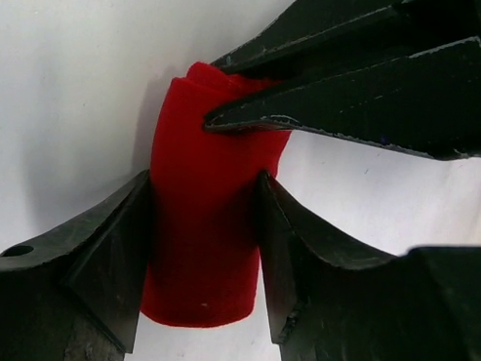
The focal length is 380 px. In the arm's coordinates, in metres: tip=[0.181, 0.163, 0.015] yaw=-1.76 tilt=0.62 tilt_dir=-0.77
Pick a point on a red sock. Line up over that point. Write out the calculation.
Red sock: at (204, 262)
Spot straight below the gripper: (203, 179)
Gap right in the image: about -0.009 m
Gap up in the image: about -0.019 m
Image right, in the arm's axes = (cos(yaw), sin(yaw)) = (cos(-1.76), sin(-1.76)) = (-0.188, -0.982)
Image up, in the arm's axes = (-sin(yaw), cos(yaw)) = (0.982, -0.188)
Move = gap right * image right + gap up * image up = -0.009 * (-0.188, -0.982) + (-0.019) * (0.982, -0.188) = (-0.017, 0.012) m
New position = tip + move = (0.181, 0.163) + (-0.017, 0.012) = (0.164, 0.175) m
Distance to move = sqrt((-0.017)^2 + 0.012^2) = 0.021 m
Lined up before the move (within 0.02 m)? 0.021 >= 0.02, so no
